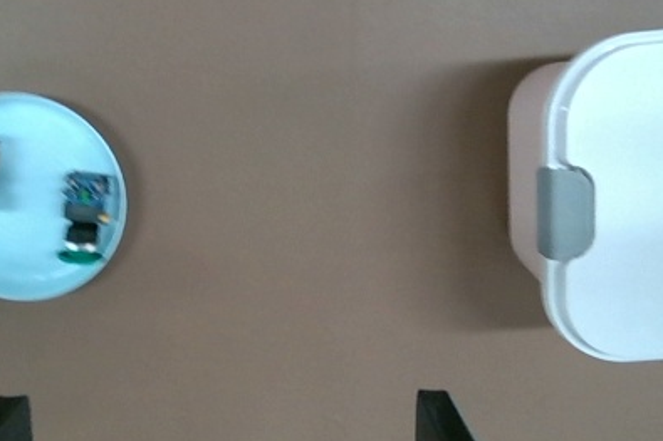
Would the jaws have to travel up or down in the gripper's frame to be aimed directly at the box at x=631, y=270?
It's down in the gripper's frame.
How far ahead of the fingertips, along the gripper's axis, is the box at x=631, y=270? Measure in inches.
Estimated 11.3in.
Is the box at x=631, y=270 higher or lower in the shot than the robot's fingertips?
The box at x=631, y=270 is higher in the shot.
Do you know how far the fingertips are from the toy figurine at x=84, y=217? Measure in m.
Estimated at 0.424m.
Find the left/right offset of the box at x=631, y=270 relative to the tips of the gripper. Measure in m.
Best guess: 0.264m right.
